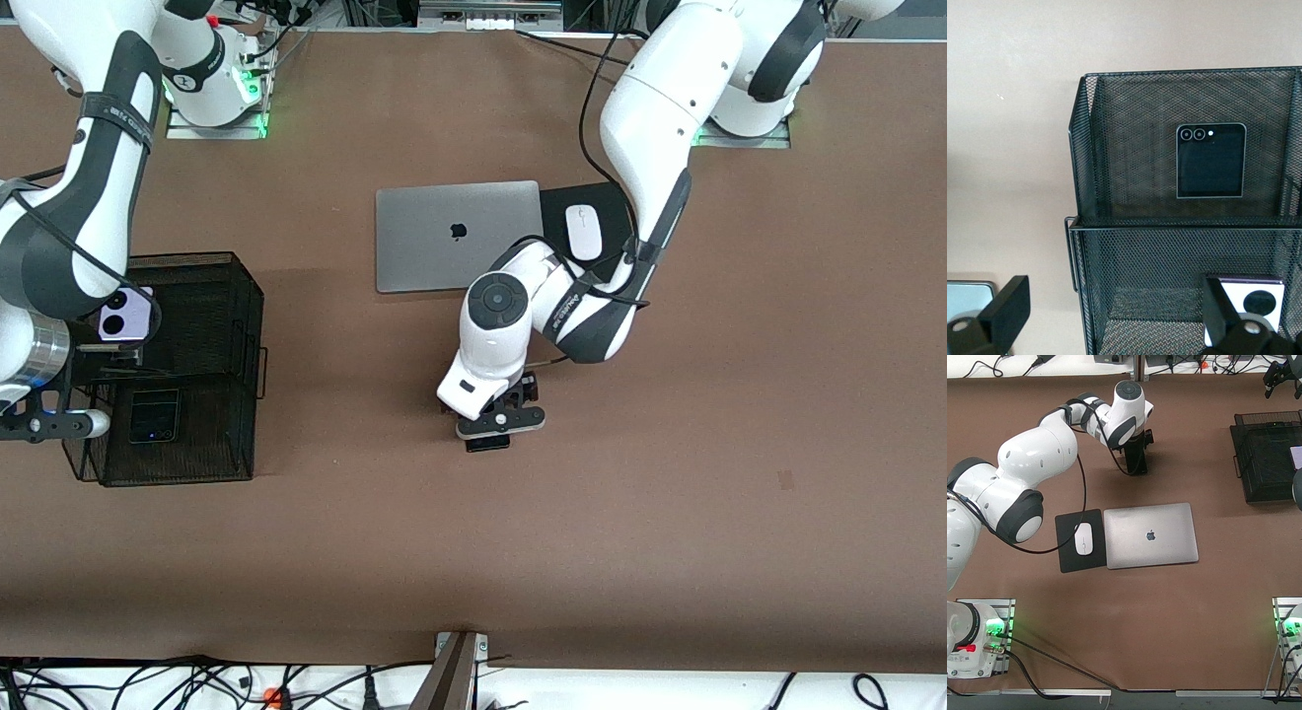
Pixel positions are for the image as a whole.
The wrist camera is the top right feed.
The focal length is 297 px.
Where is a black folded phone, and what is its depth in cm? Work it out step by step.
Location: (1211, 160)
Endpoints: (1211, 123), (1212, 197)
Span in pixels = sqrt((1212 - 1211)^2 + (197 - 123)^2) = 74 px
True span: about 8.0 cm
Depth = focal length * true span / span in pixels = 297 * 8.0 / 74 = 32.1 cm
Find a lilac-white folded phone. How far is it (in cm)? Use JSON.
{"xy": [1251, 298], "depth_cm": 29.1}
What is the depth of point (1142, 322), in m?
0.41
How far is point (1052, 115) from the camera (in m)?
0.40
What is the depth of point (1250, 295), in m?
0.29
